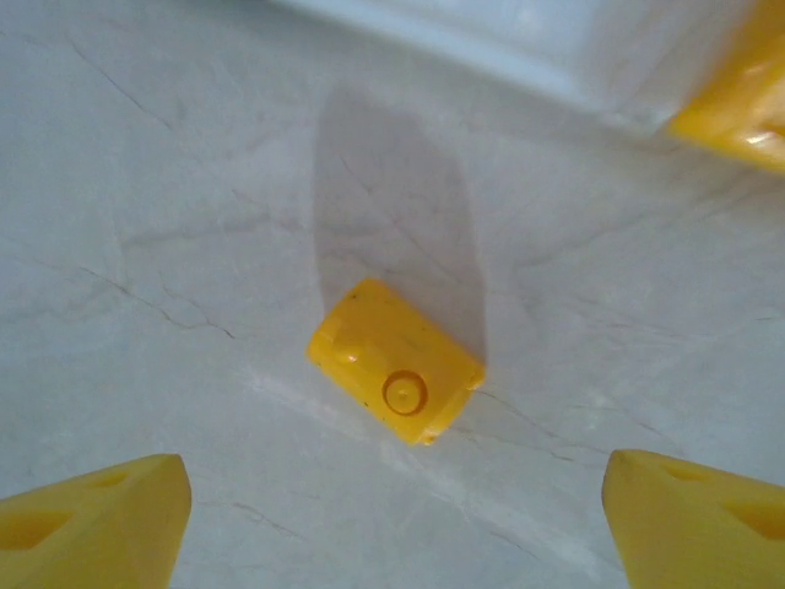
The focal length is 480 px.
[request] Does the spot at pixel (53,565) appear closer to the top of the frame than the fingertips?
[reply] No.
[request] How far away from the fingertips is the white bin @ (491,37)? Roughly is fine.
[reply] I estimate 11 centimeters.
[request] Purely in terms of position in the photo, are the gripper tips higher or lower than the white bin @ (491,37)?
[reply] In the photo, the gripper tips appear lower than the white bin @ (491,37).
